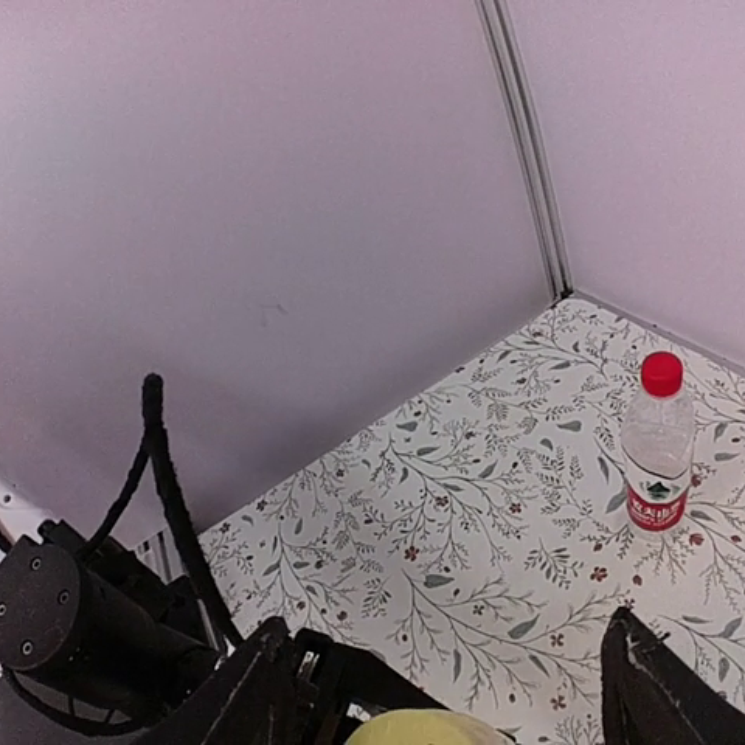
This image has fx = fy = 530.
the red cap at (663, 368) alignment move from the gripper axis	161 mm to the right; 65 mm down
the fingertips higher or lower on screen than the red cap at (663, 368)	lower
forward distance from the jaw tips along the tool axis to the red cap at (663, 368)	263 mm
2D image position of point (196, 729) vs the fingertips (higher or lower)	lower
